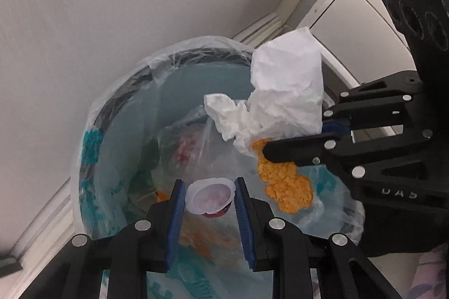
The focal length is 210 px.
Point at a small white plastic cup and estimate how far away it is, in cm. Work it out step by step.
Location: (210, 195)
Edge pixels: (210, 178), (210, 216)
Size in pixels = 216 - 178 = 38 px
Physical size ~ 2.4 cm
Depth = focal length * physical size / size in pixels = 210 * 2.4 / 38 = 13.3 cm
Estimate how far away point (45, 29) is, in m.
0.098
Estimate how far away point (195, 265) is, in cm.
19.3
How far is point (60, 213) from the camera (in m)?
0.263
